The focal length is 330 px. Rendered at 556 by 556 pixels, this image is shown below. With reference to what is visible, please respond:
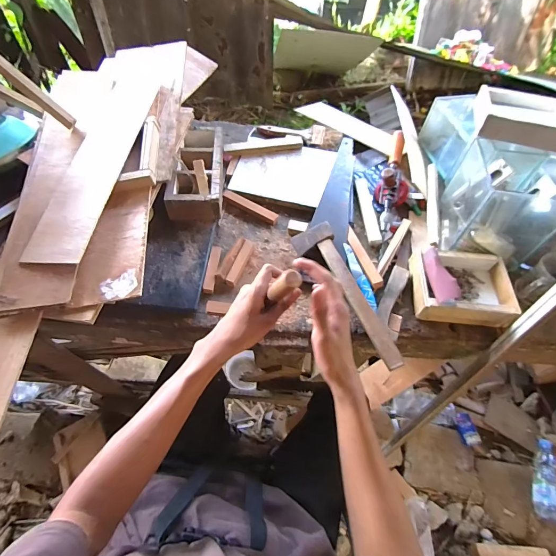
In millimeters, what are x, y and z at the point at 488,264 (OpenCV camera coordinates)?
(420, -28, 652)

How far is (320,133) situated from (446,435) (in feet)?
3.67

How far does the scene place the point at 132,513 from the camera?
0.51 metres

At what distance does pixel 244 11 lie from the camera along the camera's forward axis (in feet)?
6.25

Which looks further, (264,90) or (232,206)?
(264,90)

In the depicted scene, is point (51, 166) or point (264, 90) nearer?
point (51, 166)

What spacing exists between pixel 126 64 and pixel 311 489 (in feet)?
3.62

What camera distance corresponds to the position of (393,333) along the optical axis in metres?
0.59

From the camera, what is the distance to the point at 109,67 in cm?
85.3

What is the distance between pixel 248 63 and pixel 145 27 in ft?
2.24

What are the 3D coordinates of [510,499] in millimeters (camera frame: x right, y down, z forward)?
(779, 736, 1140)

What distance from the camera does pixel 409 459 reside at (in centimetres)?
116.2

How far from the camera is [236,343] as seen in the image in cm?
43.6

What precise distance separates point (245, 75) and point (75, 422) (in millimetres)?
2294

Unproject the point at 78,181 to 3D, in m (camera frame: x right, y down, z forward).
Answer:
(-0.385, -0.189, 0.634)

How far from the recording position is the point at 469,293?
63.5cm

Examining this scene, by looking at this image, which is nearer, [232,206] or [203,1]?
[232,206]

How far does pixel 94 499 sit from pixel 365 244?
606 mm

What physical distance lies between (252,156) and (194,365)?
57.4cm

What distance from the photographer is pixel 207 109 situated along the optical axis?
2.42 metres

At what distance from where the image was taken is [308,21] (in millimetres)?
2058

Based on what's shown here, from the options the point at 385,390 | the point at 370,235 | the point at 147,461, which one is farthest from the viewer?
the point at 385,390

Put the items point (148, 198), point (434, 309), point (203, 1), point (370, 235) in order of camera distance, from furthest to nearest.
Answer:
point (203, 1) → point (370, 235) → point (148, 198) → point (434, 309)
